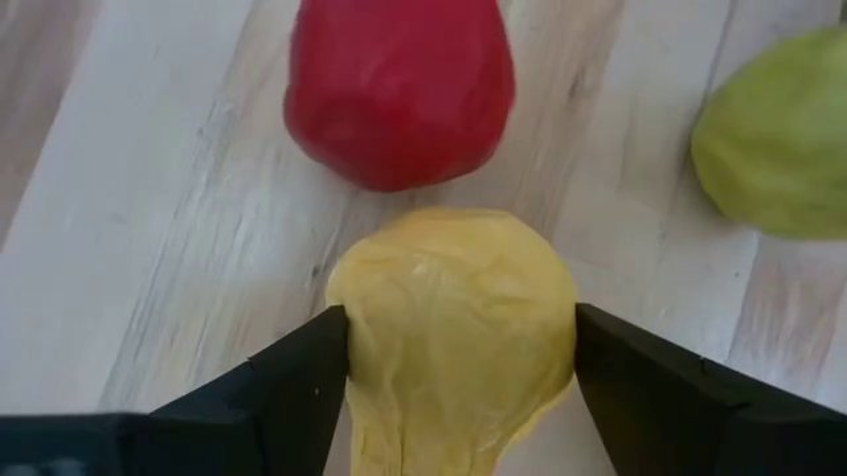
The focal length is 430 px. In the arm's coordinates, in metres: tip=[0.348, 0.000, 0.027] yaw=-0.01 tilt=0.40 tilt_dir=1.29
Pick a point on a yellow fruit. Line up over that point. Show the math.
Yellow fruit: at (457, 331)
Spot straight below the gripper: (465, 316)
Gap right in the image ≈ -0.005 m
Gap up in the image ≈ -0.001 m
Image right, in the arm's axes = (cos(yaw), sin(yaw)) = (cos(-0.01), sin(-0.01)) = (1.000, -0.010)
Image up, in the arm's axes = (-sin(yaw), cos(yaw)) = (0.010, 1.000)
Move = gap right * image right + gap up * image up = -0.005 * (1.000, -0.010) + (-0.001) * (0.010, 1.000) = (-0.005, -0.001) m
New position = tip + move = (0.348, 0.000) + (-0.005, -0.001) = (0.343, -0.001) m
Distance to move = sqrt((-0.005)^2 + (-0.001)^2) = 0.005 m
Lined up before the move (within 0.02 m)? 0.005 < 0.02, so yes
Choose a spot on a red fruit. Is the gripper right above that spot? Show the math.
Red fruit: at (396, 86)
Spot straight below the gripper: (465, 316)
Gap right in the image ≈ -0.018 m
Gap up in the image ≈ 0.054 m
Image right, in the arm's axes = (cos(yaw), sin(yaw)) = (cos(-0.01), sin(-0.01)) = (1.000, -0.010)
Image up, in the arm's axes = (-sin(yaw), cos(yaw)) = (0.010, 1.000)
Move = gap right * image right + gap up * image up = -0.018 * (1.000, -0.010) + 0.054 * (0.010, 1.000) = (-0.017, 0.054) m
New position = tip + move = (0.348, 0.000) + (-0.017, 0.054) = (0.331, 0.054) m
Distance to move = sqrt((-0.017)^2 + 0.054^2) = 0.057 m
Lined up (within 0.02 m)? 0.057 >= 0.02, so no
